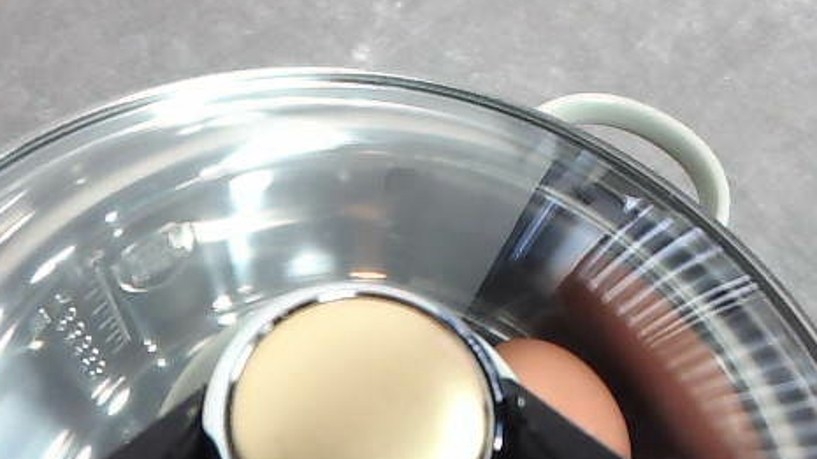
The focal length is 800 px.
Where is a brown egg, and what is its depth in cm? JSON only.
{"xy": [568, 391], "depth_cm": 25.6}
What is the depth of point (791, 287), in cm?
37.0
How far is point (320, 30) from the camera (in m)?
0.448
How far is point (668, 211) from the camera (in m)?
0.225
